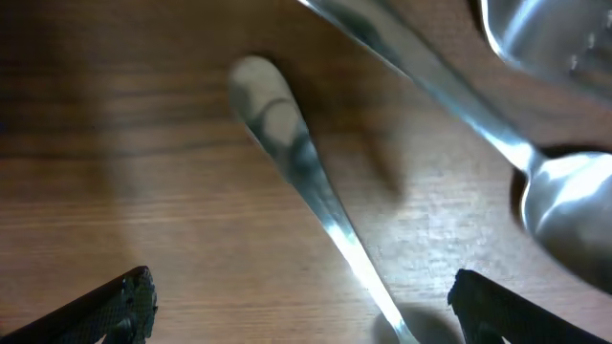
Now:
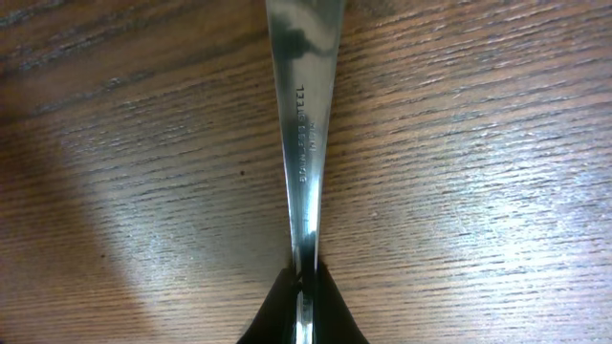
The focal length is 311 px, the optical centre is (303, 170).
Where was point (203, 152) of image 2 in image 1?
[247, 198]
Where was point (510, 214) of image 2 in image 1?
[440, 259]
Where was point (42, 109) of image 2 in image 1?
[128, 152]
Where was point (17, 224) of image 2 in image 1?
[67, 234]
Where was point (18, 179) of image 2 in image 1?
[84, 199]
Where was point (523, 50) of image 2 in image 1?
[456, 167]
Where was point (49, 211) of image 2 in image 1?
[101, 227]
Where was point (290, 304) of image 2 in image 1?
on the gripper
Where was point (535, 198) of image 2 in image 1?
[454, 250]
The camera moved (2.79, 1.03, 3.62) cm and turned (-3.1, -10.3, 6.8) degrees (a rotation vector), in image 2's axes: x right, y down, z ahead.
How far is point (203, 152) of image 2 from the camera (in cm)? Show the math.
Match in image 1: (247, 198)
Lens distortion: small
With the camera's turn undone = (247, 198) rotated by (3.1, 10.3, -6.8) degrees = (306, 184)
Shift in x = 306 − 203 = 103 px
Pixels from centre = 306 − 303 = 3 px
Depth = (focal length × move right − pixels from centre × move ahead) / shift = (311 × 2.79 − 3 × 3.62) / 103 = (867.69 − 10.86) / 103 = 856.83 / 103 = 8.3 cm
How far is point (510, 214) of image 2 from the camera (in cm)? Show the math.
Match in image 1: (440, 259)
Lens distortion: small
With the camera's turn undone = (440, 259) rotated by (3.1, 10.3, -6.8) degrees = (521, 228)
Shift in y = 228 − 214 = 14 px
Pixels from centre = 228 − 170 = 58 px
Depth = (focal length × move down − pixels from centre × move ahead) / shift = (311 × 1.03 − 58 × 3.62) / 14 = (320.33 − 209.96) / 14 = 110.37 / 14 = 7.9 cm
